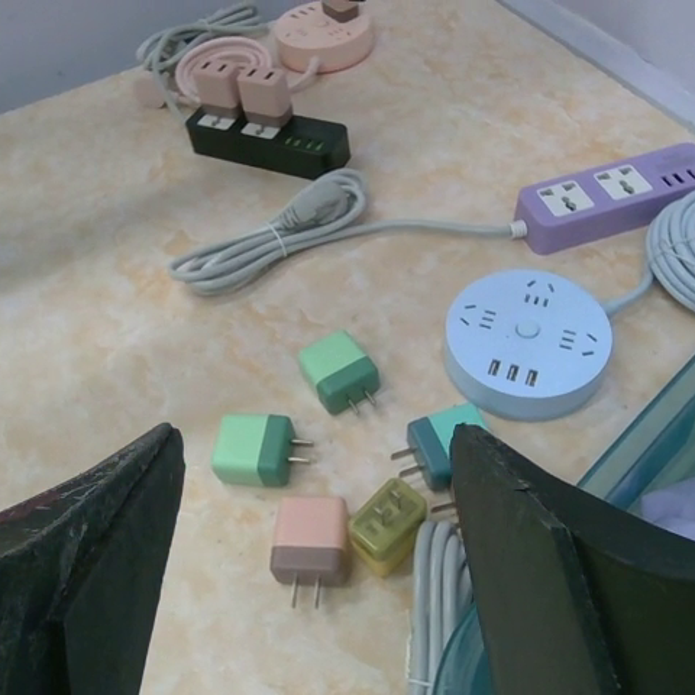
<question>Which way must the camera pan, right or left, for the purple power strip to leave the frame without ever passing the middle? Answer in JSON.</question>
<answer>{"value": "left"}</answer>
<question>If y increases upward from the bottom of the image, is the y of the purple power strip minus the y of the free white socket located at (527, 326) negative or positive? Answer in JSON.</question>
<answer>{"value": "positive"}</answer>
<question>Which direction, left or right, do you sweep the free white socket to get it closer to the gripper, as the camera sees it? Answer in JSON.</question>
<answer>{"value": "left"}</answer>
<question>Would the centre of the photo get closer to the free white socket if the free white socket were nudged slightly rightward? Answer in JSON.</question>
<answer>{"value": "no"}</answer>
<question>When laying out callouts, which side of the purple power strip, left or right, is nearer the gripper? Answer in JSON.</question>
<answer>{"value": "left"}</answer>
